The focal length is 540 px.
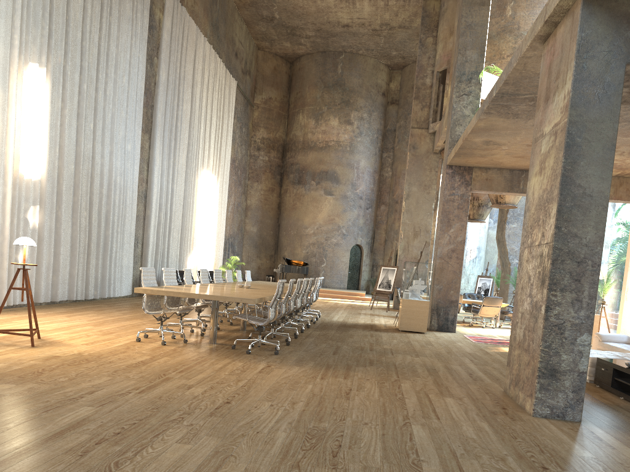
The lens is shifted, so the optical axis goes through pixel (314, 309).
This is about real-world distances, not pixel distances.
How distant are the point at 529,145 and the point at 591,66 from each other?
18.2 ft

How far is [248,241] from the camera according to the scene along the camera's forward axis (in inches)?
1063

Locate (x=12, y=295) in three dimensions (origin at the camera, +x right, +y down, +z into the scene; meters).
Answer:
(-5.39, -0.23, 9.63)

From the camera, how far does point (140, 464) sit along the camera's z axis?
10.2 ft

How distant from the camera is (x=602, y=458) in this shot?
3964 mm

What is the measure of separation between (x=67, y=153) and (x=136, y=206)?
11.2 ft

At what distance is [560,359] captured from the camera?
5020 mm

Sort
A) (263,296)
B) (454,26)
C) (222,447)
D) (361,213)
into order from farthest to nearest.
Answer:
1. (361,213)
2. (454,26)
3. (263,296)
4. (222,447)

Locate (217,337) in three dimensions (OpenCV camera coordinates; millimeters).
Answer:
(-1541, 444, 8546)

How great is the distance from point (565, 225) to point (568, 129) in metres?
0.85

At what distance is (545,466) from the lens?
12.1 feet

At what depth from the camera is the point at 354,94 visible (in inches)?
1016

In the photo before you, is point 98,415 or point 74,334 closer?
point 98,415

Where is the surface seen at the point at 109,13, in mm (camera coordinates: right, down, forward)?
(-4603, -6610, 12094)

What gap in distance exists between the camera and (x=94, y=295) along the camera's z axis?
12.6 meters

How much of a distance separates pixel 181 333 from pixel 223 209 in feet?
51.0

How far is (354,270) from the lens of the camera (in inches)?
1065

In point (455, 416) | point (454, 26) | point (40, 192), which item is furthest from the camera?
point (454, 26)

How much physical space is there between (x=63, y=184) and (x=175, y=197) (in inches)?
247

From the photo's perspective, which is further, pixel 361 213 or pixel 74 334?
pixel 361 213

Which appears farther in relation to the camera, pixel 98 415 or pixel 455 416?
pixel 455 416

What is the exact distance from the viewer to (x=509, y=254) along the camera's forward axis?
1865 cm

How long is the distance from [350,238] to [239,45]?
388 inches
